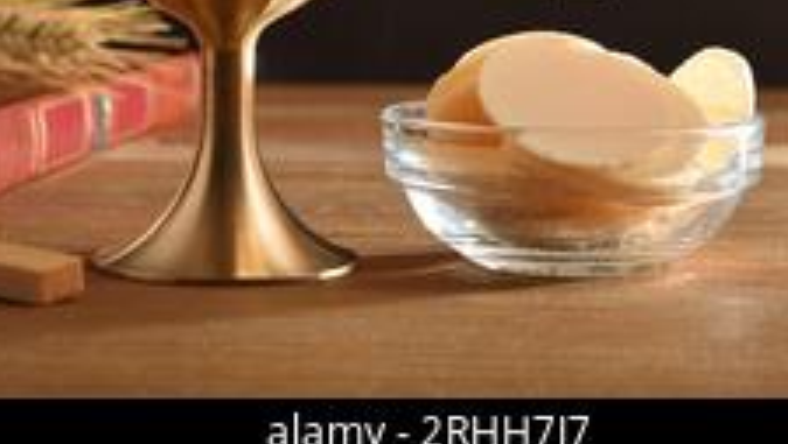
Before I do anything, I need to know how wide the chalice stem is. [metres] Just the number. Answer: 0.067
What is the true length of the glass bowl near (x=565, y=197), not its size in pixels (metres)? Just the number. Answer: 0.094
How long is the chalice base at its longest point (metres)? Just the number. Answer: 0.067
